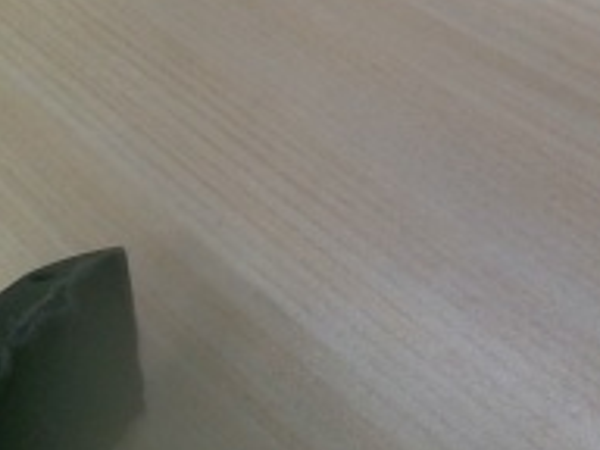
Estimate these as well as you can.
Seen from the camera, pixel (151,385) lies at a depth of 0.10 meters.
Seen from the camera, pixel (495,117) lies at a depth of 0.12 meters.
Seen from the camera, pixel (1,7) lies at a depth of 0.14 meters.
